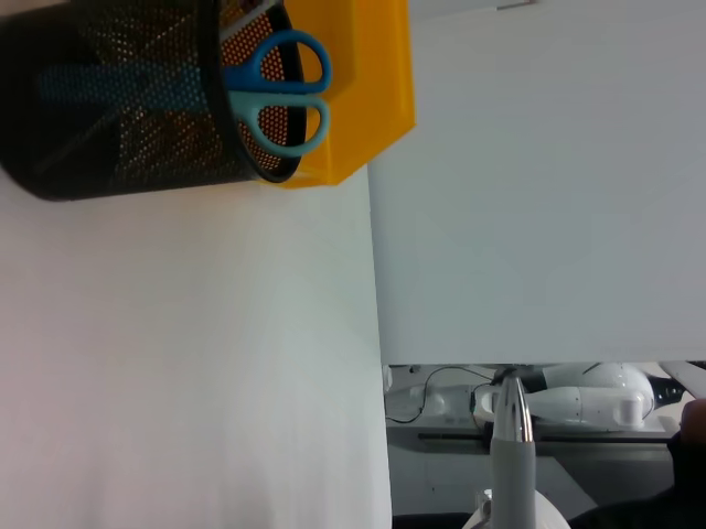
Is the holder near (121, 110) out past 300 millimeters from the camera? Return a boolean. false
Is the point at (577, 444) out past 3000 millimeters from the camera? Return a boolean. false
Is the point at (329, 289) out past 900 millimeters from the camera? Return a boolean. false
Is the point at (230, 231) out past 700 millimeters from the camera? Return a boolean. false
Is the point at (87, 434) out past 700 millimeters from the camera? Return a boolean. false
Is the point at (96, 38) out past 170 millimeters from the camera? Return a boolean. true
